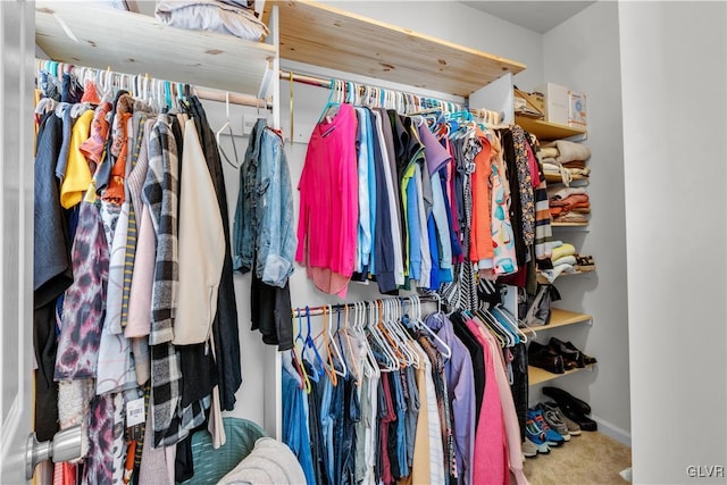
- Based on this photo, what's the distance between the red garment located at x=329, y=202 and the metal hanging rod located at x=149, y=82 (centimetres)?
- The distance is about 59.1 cm.
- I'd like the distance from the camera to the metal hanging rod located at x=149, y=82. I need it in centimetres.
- Close to 103.9 cm.
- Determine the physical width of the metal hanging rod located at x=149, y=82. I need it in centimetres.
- 3.1 cm wide.
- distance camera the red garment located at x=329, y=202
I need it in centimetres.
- Looks like 122.0 cm.
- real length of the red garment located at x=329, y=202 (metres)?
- It measures roughly 0.596 m.
